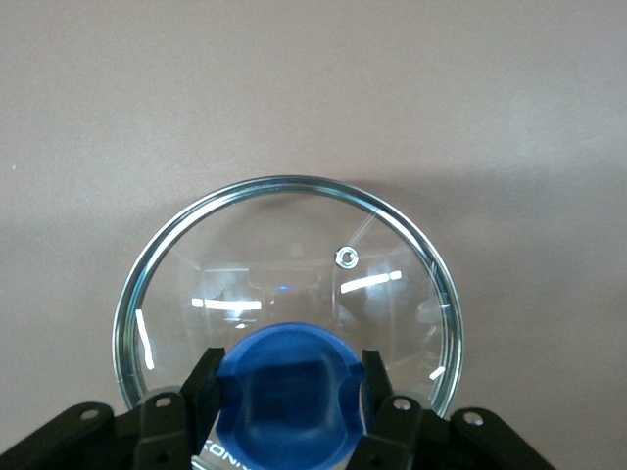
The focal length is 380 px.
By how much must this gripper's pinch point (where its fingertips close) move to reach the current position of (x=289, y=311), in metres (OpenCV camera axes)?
(-0.007, -0.015, 0.082)

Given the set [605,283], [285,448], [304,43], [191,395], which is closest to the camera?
[191,395]

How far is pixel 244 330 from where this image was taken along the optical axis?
248mm

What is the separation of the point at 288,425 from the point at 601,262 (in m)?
0.24

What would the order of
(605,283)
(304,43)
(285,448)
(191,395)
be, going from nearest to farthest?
(191,395), (285,448), (304,43), (605,283)

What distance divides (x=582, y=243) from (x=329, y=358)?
0.21m

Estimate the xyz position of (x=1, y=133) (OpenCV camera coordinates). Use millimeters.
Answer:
(-199, -67, 238)

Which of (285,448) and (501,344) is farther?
(501,344)

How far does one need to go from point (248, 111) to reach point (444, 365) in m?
0.19

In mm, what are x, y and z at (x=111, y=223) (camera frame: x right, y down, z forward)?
(-134, -10, 247)

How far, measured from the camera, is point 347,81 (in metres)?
0.24

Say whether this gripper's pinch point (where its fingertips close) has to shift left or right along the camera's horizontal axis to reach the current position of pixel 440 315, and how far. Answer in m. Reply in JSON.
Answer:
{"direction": "right", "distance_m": 0.074}

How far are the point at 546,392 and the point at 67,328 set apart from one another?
0.34 metres

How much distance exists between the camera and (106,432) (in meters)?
0.10

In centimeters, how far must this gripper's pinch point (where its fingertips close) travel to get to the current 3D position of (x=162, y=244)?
8.8

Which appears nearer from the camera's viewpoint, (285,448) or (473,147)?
(285,448)

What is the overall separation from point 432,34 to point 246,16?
117 mm

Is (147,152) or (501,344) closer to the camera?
(147,152)

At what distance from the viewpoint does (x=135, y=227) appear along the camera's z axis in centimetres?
24.7

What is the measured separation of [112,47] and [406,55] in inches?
7.23

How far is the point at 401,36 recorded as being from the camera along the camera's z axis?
0.24 meters

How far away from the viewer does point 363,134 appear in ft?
0.80

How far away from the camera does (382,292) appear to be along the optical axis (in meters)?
0.24

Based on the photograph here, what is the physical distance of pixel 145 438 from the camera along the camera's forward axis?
92 mm

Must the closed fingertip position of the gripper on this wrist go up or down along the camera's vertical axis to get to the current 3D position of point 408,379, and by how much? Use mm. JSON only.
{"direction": "down", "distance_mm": 25}

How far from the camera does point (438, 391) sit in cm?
19.5

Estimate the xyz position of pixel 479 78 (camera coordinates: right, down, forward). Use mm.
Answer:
(104, -103, 241)
